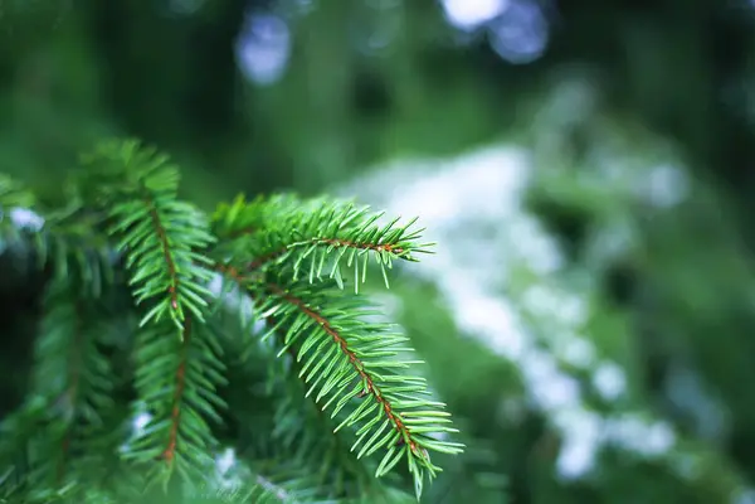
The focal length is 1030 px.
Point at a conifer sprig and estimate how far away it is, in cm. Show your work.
Position in the image: (318, 238)
Edge pixels: (215, 226), (429, 251)
Apparent size = √((429 - 215)² + (251 - 226)²) = 215 px
True size ≈ 8.5 cm
Distance from the camera = focal length · true size / apparent size = 1030 · 8.5 / 215 = 40.7 cm
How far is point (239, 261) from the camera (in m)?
0.437
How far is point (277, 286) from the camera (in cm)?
41.8
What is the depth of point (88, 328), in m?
0.484
